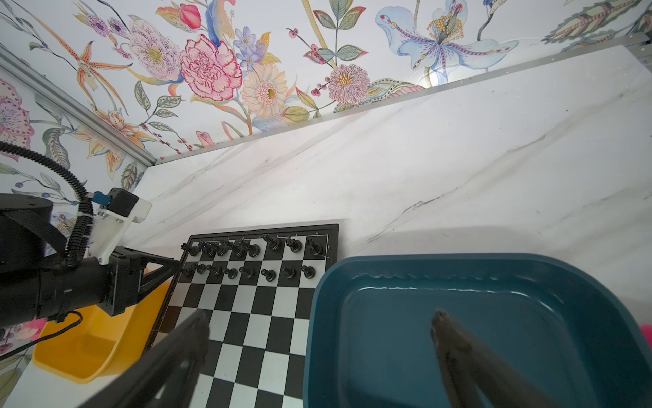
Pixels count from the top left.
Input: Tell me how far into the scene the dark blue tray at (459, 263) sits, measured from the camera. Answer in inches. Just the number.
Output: 8.7
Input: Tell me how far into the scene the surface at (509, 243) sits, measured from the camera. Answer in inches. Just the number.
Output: 10.2
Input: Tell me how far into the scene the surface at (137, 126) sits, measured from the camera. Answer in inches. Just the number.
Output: 27.0
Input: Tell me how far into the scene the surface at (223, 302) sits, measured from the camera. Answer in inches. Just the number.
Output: 13.7
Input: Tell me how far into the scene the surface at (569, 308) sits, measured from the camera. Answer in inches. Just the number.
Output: 7.9
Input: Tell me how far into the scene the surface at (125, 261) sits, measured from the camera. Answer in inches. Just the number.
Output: 11.6
